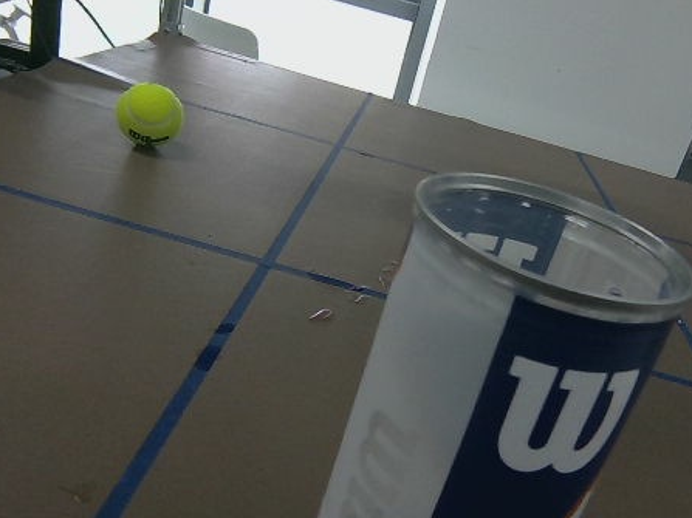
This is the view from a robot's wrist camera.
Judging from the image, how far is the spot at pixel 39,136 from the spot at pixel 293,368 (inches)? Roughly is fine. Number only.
17
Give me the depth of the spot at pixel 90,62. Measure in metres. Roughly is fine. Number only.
1.02
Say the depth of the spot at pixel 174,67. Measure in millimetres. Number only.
1116
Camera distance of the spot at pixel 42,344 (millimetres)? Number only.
441
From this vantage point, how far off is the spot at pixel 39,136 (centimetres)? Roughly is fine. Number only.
73
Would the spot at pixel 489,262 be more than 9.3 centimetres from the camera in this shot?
Yes.
